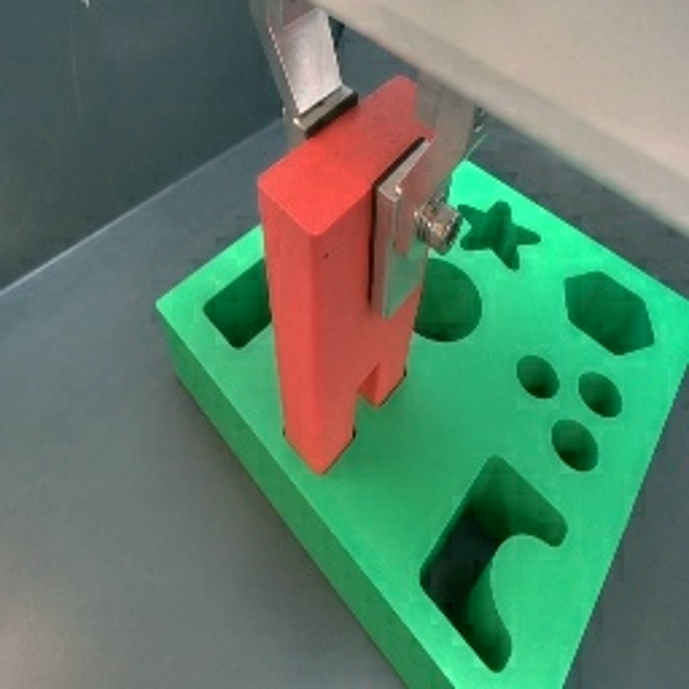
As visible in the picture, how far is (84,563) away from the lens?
0.696 ft

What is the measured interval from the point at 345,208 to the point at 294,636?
161 mm

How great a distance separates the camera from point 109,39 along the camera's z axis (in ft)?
1.004

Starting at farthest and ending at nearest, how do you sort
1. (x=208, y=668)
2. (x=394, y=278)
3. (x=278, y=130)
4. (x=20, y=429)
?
(x=278, y=130) > (x=20, y=429) > (x=208, y=668) > (x=394, y=278)

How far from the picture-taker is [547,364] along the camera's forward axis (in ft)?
0.744

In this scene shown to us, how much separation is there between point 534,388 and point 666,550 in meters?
0.096

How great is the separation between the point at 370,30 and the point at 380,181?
0.101 ft

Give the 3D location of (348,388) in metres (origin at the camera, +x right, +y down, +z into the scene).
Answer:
(0.005, 0.013, 0.166)

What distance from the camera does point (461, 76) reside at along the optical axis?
78 mm

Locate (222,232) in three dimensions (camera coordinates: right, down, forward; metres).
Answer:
(-0.094, -0.069, 0.344)

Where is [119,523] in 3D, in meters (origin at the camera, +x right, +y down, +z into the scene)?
(-0.116, 0.072, 0.223)

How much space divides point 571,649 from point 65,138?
380 millimetres

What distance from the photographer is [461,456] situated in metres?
0.196

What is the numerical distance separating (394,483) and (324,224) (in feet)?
0.361

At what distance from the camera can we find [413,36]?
8.2cm

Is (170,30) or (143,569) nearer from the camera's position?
(143,569)

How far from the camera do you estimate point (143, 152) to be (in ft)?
1.137

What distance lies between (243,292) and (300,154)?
14.7 centimetres

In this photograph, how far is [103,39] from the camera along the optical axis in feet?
0.995

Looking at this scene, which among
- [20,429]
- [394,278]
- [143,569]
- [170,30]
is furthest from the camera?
[170,30]

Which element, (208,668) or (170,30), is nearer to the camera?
(208,668)

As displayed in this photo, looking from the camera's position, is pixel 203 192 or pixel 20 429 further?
pixel 203 192

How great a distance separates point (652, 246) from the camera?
0.314 m
